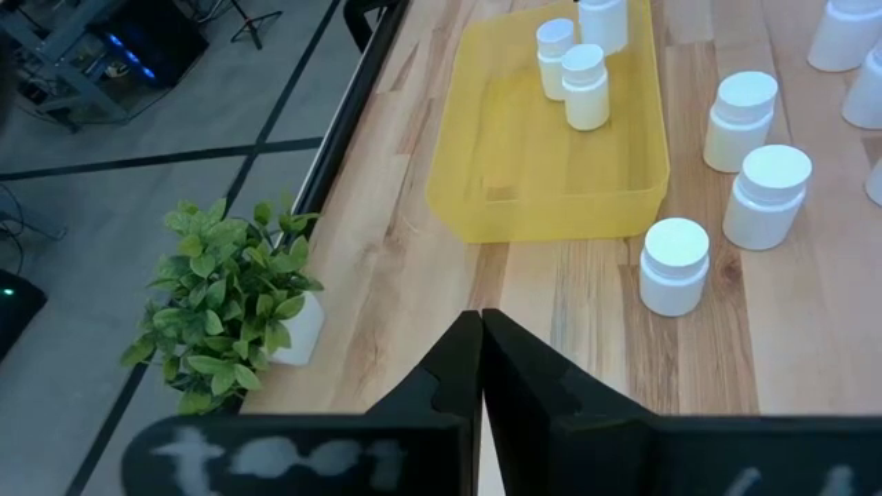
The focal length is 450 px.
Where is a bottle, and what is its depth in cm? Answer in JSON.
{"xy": [742, 110], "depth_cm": 31.1}
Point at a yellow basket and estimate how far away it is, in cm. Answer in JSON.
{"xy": [534, 179], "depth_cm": 42.6}
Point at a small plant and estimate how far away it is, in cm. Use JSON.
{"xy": [234, 281], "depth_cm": 32.2}
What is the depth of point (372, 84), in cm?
60.5
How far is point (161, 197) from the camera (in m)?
2.091
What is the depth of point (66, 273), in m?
2.022
